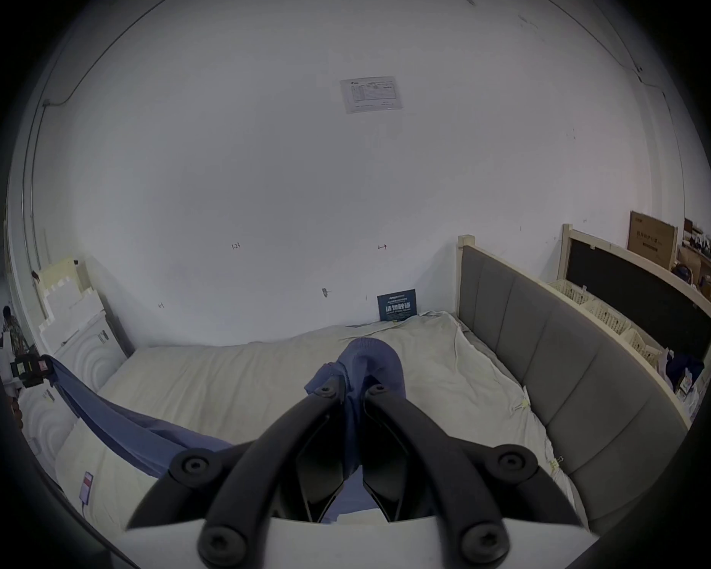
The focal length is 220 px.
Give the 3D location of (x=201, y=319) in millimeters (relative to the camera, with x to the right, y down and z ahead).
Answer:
(-810, 187, 950)

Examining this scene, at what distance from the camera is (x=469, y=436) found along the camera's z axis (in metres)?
0.39

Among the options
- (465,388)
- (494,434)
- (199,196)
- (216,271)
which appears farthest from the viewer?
(216,271)

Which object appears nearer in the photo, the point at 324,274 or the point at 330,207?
the point at 330,207

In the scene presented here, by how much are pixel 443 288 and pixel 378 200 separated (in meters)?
0.50

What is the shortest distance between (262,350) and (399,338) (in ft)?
1.99

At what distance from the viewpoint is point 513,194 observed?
80.8cm

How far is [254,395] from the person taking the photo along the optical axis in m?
0.64

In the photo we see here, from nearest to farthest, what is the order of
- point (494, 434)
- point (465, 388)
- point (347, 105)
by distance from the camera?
point (494, 434) → point (465, 388) → point (347, 105)

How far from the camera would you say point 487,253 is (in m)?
0.67

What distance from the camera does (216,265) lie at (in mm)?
852

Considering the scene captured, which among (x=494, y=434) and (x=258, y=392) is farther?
(x=258, y=392)

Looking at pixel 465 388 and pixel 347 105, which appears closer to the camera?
pixel 465 388

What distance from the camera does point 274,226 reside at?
0.81 m

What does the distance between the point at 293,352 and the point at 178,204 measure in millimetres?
859

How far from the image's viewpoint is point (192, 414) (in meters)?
0.54

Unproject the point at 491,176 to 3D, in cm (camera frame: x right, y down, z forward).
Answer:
(61.6, -48.6, 77.5)

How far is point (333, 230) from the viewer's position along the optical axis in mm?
839

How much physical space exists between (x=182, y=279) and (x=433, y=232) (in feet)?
3.99

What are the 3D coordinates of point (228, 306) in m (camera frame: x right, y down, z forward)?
(-0.616, 0.108, 0.931)

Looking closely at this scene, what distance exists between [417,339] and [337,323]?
0.38 metres

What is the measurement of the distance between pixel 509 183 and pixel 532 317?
2.411ft

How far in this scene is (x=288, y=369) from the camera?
75.3 centimetres
